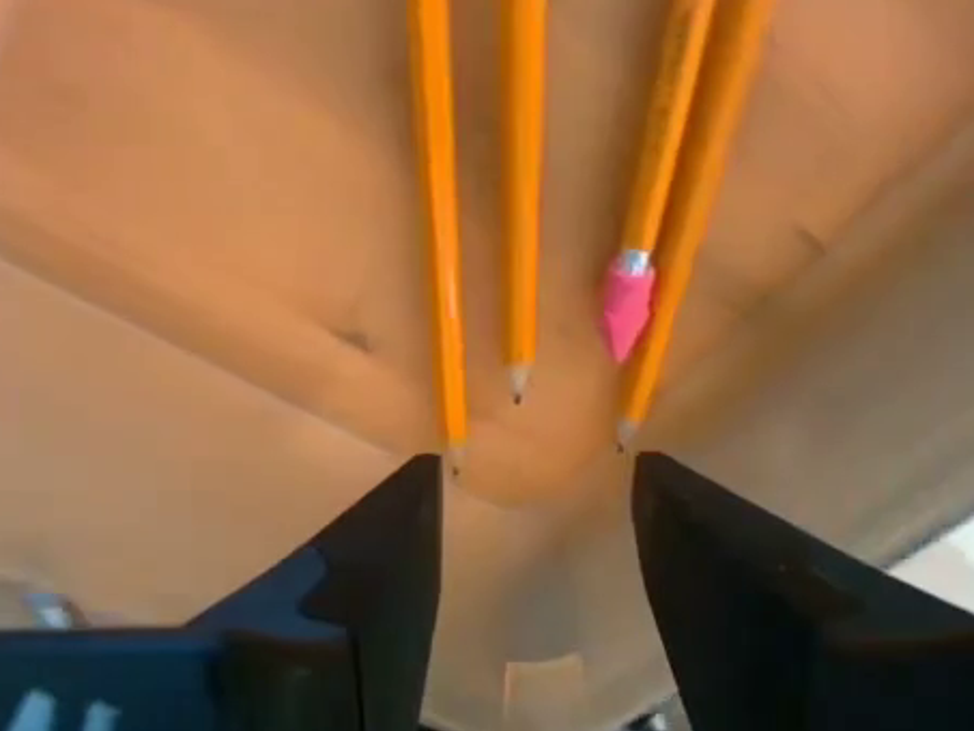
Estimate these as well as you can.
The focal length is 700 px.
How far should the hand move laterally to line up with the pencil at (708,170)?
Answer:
3.7 centimeters right or so.
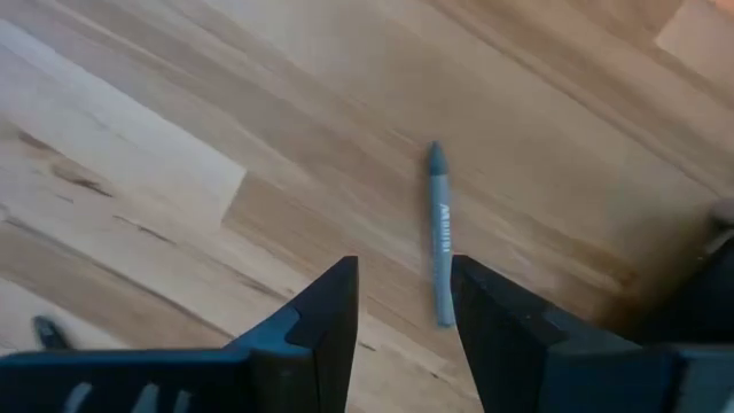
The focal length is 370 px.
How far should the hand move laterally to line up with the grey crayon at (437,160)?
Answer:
1.6 centimeters right or so.
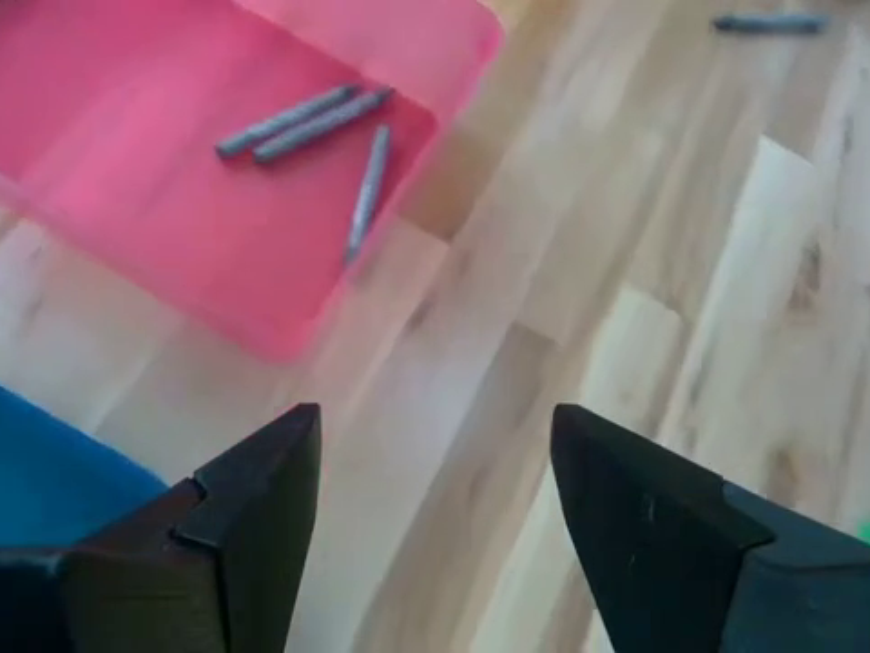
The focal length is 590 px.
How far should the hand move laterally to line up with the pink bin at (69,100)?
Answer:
17.5 centimeters left or so.
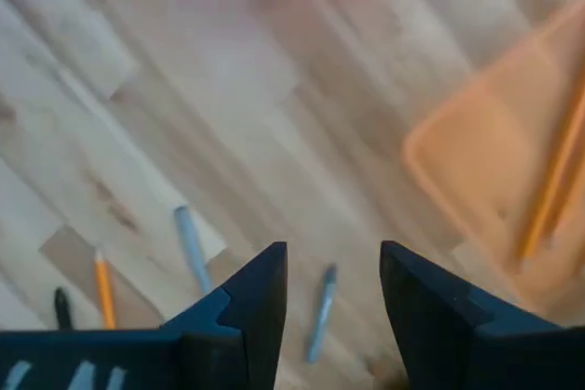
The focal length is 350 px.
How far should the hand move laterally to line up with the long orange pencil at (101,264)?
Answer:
18.1 centimeters left or so.
